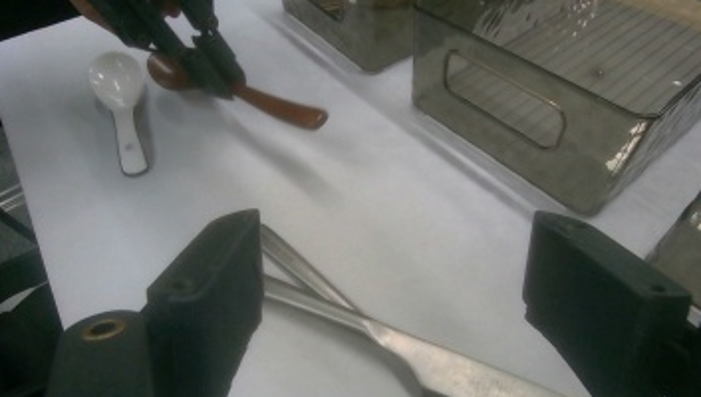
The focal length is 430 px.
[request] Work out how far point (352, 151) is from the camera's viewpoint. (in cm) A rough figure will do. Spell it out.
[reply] Thirty centimetres
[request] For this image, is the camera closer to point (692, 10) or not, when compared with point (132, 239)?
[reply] No
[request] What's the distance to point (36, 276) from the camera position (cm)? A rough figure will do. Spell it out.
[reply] Thirty-nine centimetres
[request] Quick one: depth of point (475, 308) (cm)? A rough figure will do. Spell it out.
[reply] Twenty-two centimetres
